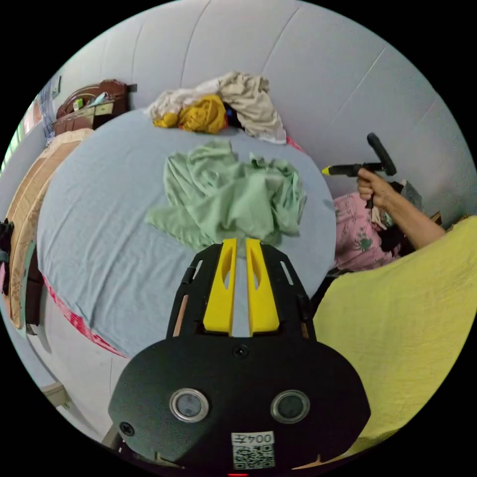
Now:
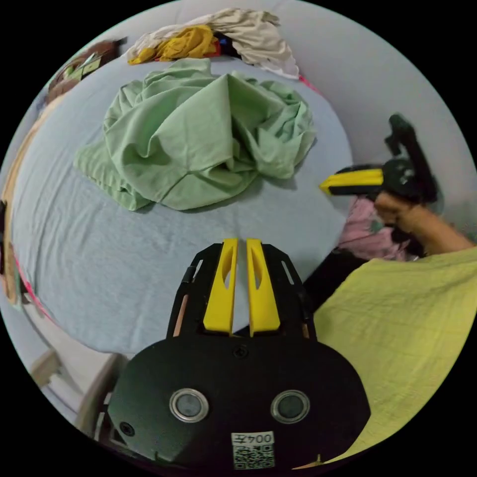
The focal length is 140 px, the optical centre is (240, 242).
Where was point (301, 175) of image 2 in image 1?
[301, 226]
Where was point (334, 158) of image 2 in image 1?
[320, 206]
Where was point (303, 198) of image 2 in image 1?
[305, 241]
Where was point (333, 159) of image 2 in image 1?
[319, 208]
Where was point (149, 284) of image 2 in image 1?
hidden
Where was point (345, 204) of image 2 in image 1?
[332, 237]
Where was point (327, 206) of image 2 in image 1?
[320, 243]
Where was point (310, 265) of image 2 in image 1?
[317, 281]
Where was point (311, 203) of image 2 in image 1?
[310, 243]
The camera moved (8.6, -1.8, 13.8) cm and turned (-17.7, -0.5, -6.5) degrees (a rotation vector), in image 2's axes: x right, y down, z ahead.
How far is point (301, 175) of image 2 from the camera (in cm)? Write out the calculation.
Match in image 1: (301, 226)
Lens distortion: too large to triangulate
Depth ≈ 23.4 cm
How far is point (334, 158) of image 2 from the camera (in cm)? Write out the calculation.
Match in image 1: (320, 206)
Lens distortion: too large to triangulate
Depth ≈ 28.1 cm
